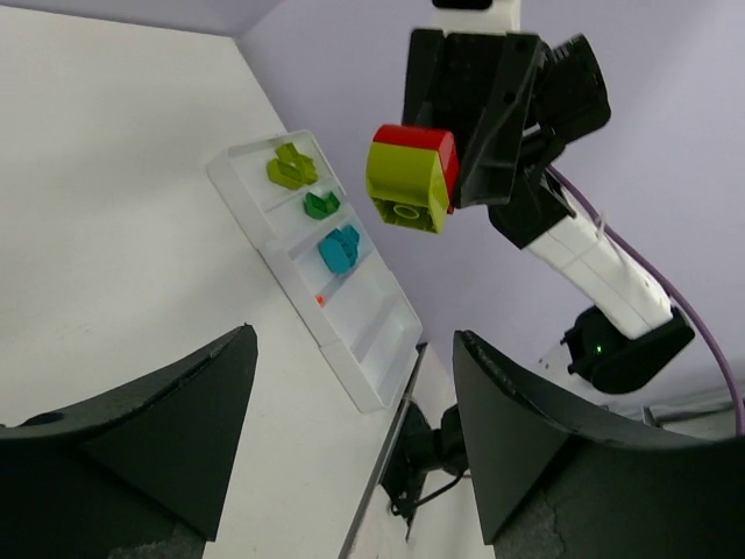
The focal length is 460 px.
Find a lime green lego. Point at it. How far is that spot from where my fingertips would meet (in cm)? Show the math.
Where the fingertips would meet: pixel (352, 336), depth ≈ 14.9 cm
Lime green lego: pixel (408, 189), depth ≈ 20.7 cm
Ahead = object depth − fingertip depth = 20.7 − 14.9 = 5.8 cm
Right of the fingertips ≈ 2.3 cm
Down from the fingertips ≈ -6.0 cm
Straight-line distance = √(ahead² + right² + down²) = √(5.8² + 2.3² + (-6.0)²) = 8.7 cm
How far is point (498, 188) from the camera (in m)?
0.29
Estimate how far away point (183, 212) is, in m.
0.55
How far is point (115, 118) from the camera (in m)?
0.52
